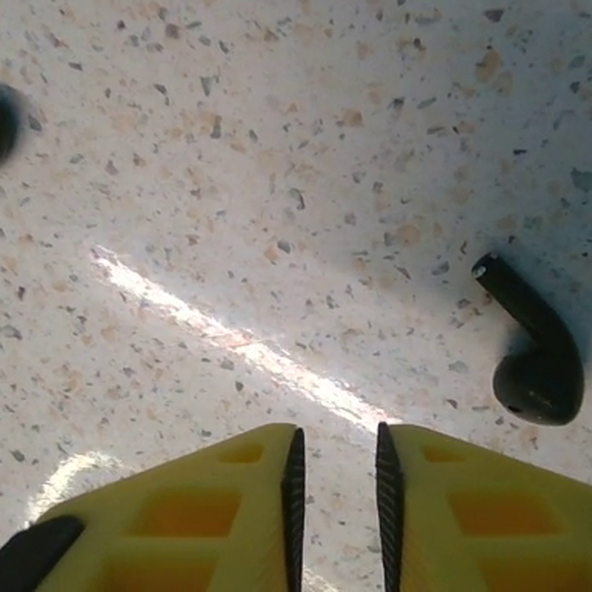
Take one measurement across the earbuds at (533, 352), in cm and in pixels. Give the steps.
Real span ≈ 2.7 cm
Edges: (519, 275), (546, 424)
Span in the image = √((546 − 519)² + (424 − 275)²) = 151 px
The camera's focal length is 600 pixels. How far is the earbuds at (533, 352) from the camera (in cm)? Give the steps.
Distance from the camera = focal length × real span ÷ span in the image = 600 × 2.7 ÷ 151 = 10.7 cm
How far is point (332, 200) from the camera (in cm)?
11.9
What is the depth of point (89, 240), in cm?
13.7
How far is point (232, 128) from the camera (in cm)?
12.1
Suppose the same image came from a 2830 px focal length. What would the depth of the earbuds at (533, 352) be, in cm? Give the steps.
Distance from the camera = focal length × real span ÷ span in the image = 2830 × 2.7 ÷ 151 = 50.6 cm
